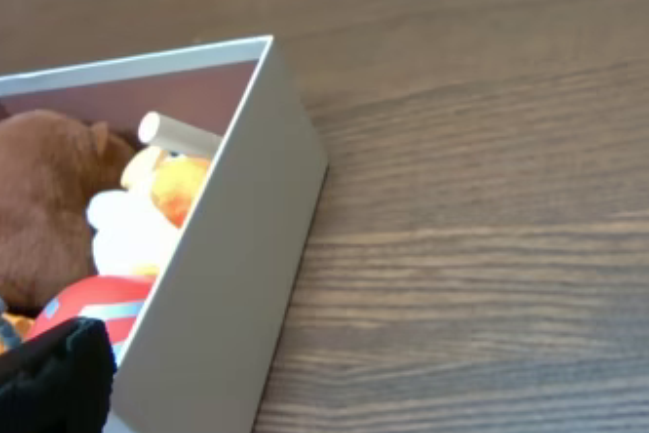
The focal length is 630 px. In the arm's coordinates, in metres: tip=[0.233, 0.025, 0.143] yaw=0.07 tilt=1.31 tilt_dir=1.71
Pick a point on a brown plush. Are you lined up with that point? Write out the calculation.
Brown plush: at (4, 227)
Where the gripper would land if lowered vertically: below the picture
Gap right in the picture ≈ -0.218 m
Gap up in the picture ≈ 0.145 m
Picture right, in the arm's axes = (cos(yaw), sin(yaw)) = (cos(0.07), sin(0.07)) = (0.998, 0.070)
Picture up, in the arm's axes = (-sin(yaw), cos(yaw)) = (-0.070, 0.998)
Move = gap right × picture right + gap up × picture up = -0.218 × (0.998, 0.070) + 0.145 × (-0.070, 0.998) = (-0.228, 0.129) m
Target = tip + move = (0.233, 0.025) + (-0.228, 0.129) = (0.005, 0.154) m
Length of the move = √((-0.228)² + 0.129²) = 0.262 m
Lined up (within 0.02 m)? 0.262 ≥ 0.02, so no
